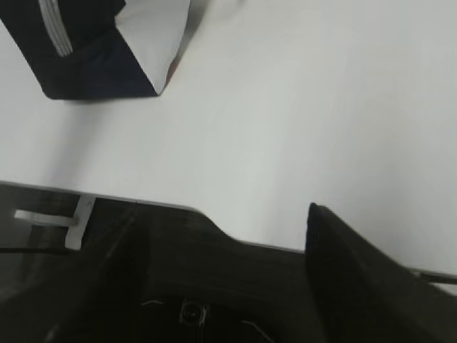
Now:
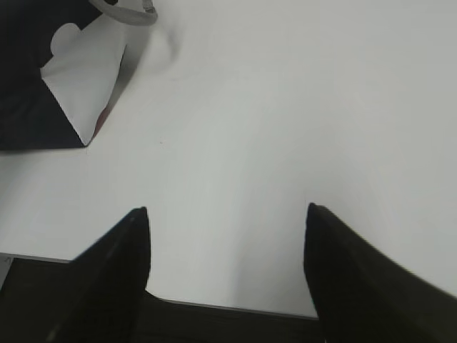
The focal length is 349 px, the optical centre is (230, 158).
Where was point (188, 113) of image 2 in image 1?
[257, 60]
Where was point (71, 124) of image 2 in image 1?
[144, 73]
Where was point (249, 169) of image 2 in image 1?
[322, 117]
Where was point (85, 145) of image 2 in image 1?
[158, 94]
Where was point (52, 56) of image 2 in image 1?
[125, 3]
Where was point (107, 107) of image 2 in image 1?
[177, 56]
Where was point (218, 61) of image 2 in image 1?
[290, 2]
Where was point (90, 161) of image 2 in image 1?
[162, 110]
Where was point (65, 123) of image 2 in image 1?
[139, 72]
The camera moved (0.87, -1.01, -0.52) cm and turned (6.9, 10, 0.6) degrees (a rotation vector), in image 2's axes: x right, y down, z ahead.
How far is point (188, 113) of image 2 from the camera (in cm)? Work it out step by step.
Match in image 1: (257, 60)
Lens distortion: small
Corrected for the turn = (257, 60) rotated by (-6.9, -10, -0.6) degrees = (195, 104)
Parallax in y = 104 - 113 = -9 px, too small to triangulate
Estimated depth: about 42.8 cm
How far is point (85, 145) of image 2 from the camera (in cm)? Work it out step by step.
Match in image 1: (158, 94)
Lens distortion: small
Corrected for the turn = (158, 94) rotated by (-6.9, -10, -0.6) degrees = (93, 136)
Parallax in y = 136 - 145 = -9 px, too small to triangulate
Estimated depth: about 41.2 cm
